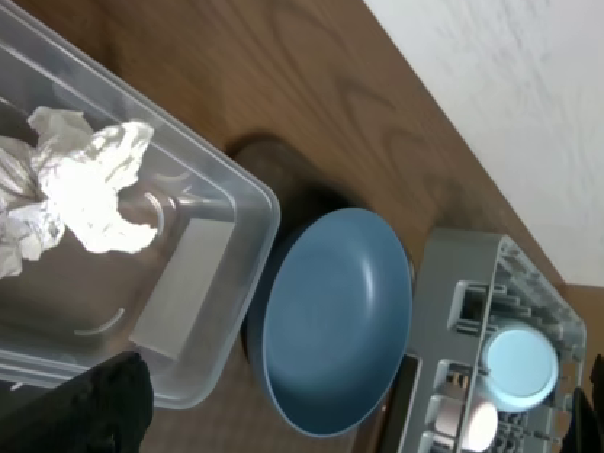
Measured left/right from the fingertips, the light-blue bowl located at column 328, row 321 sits 4.1 cm to the left.
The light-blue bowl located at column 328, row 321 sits 47.3 cm from the camera.
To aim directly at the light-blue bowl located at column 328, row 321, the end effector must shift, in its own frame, down.
